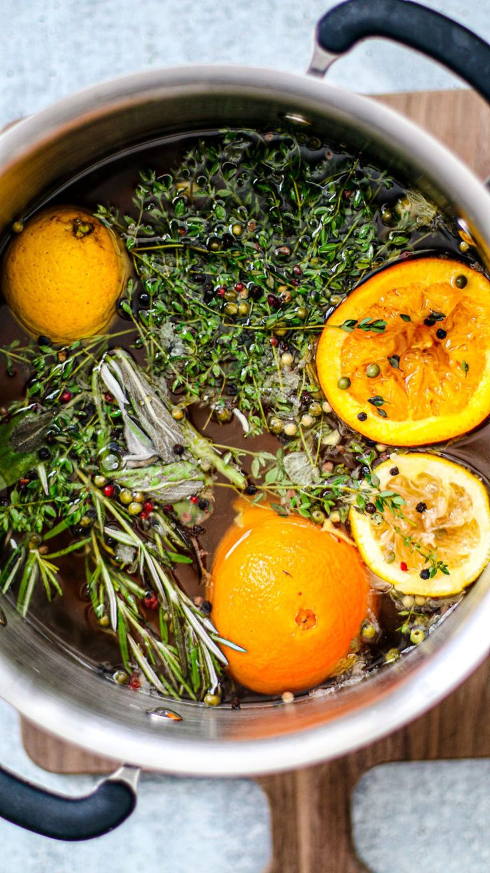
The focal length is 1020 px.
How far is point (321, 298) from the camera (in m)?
0.44
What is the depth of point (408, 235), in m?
0.45
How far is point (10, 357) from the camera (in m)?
0.46
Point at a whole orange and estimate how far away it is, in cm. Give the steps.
Pixel: (285, 600)
Endpoints: (273, 511), (296, 689)
Size in pixels = √((296 − 273)² + (689 − 511)²) = 179 px
Real size ≈ 7.8 cm
Distance from the camera = focal length × real size ÷ size in pixels = 1020 × 7.8 ÷ 179 = 44.4 cm
